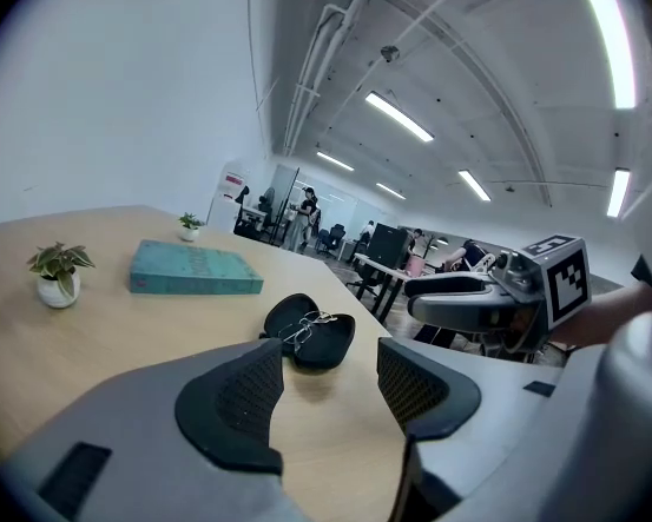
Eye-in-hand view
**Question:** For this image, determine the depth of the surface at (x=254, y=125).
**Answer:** about 2.10 m

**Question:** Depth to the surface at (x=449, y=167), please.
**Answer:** about 3.63 m

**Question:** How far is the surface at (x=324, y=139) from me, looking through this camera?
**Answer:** about 4.78 m

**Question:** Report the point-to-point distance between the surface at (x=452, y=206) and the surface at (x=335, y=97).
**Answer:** about 4.28 m

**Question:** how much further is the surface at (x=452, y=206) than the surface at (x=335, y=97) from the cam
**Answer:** about 1.42 m

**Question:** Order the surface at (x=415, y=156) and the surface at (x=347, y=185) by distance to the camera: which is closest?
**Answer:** the surface at (x=415, y=156)

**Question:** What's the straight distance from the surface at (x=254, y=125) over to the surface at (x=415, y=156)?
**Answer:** about 3.94 m

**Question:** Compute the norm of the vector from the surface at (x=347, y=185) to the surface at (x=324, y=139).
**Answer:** about 1.63 m

